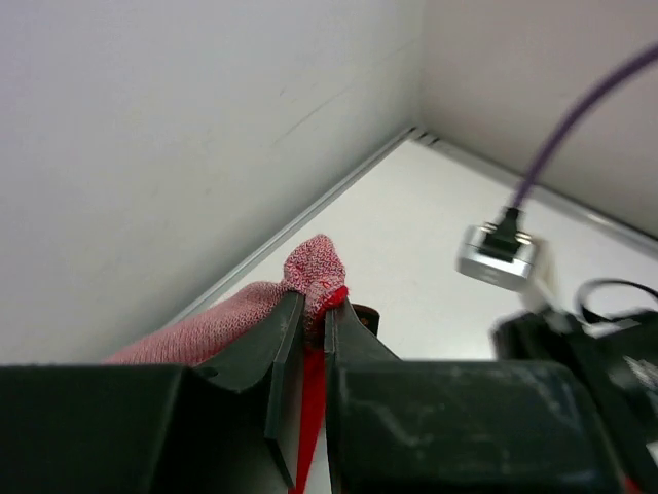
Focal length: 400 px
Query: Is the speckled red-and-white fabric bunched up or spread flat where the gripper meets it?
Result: Bunched up
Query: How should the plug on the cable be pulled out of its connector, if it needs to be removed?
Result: Grip the plug's body and pull it straight out, rather than tugging on the cable.
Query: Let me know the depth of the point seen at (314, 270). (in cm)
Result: 14.1
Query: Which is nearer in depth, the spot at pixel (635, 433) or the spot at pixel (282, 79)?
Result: spot at pixel (635, 433)
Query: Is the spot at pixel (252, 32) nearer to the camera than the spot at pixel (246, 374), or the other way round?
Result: spot at pixel (246, 374)
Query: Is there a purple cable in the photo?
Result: Yes, there is.
